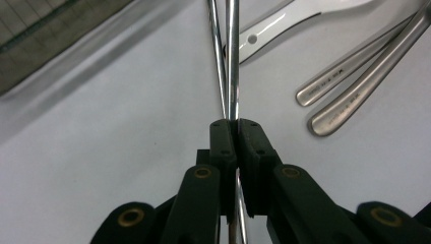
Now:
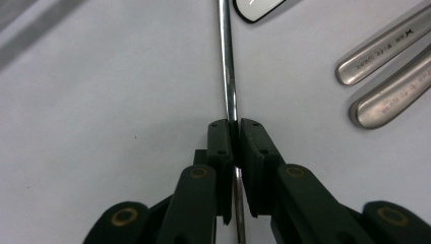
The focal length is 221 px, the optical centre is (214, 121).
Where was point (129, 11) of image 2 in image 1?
[155, 58]
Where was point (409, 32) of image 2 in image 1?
[340, 71]
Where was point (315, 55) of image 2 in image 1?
[280, 86]
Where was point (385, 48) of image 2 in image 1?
[326, 81]
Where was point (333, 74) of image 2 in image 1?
[294, 99]
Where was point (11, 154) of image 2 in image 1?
[66, 155]
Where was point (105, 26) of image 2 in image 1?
[138, 68]
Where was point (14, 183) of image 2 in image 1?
[65, 177]
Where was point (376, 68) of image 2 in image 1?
[323, 94]
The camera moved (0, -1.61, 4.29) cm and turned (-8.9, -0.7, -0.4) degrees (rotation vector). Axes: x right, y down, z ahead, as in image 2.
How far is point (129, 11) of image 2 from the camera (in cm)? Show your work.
Match in image 1: (155, 58)
Lens distortion: small
Corrected for the turn = (155, 58) rotated by (8.9, 0.7, 0.4) degrees = (155, 19)
Disparity in x = 155 - 129 = 26 px
Pixels from centre = 155 - 214 = -59 px
Depth = (focal length * move right - pixels from centre * move ahead) / disparity = (221 * 0 - (-59) * 4.29) / 26 = (0 - (-253.11)) / 26 = 253.11 / 26 = 9.7 cm
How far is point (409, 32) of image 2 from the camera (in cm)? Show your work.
Match in image 1: (340, 71)
Lens distortion: small
Corrected for the turn = (340, 71) rotated by (8.9, 0.7, 0.4) degrees = (350, 34)
Disparity in x = 350 - 409 = -59 px
Pixels from centre = 350 - 214 = 136 px
Depth = (focal length * move right - pixels from centre * move ahead) / disparity = (221 * 0 - 136 * 4.29) / (-59) = (0 - 583.44) / (-59) = -583.44 / (-59) = 9.9 cm
